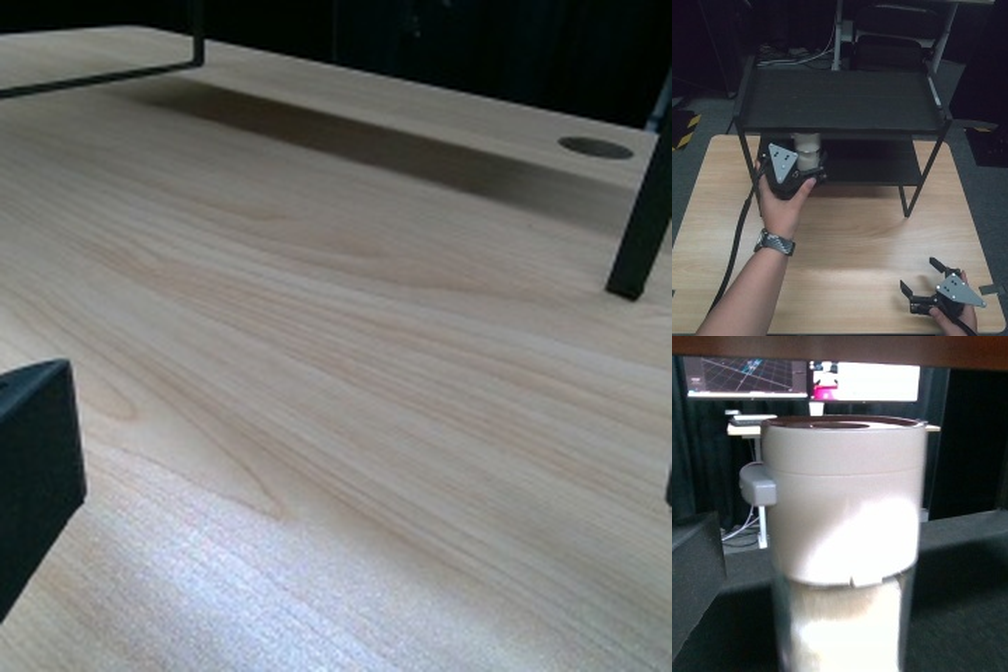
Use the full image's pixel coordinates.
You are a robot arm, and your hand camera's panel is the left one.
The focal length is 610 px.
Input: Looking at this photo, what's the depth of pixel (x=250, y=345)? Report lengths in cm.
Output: 24.4 cm
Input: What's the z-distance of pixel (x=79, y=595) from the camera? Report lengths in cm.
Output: 14.9 cm
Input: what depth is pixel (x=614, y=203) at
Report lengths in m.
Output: 0.424 m
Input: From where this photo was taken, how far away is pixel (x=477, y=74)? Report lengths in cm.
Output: 206.9 cm
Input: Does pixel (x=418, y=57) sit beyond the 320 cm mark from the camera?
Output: no
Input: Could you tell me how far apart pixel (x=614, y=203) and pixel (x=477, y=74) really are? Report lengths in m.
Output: 1.850 m
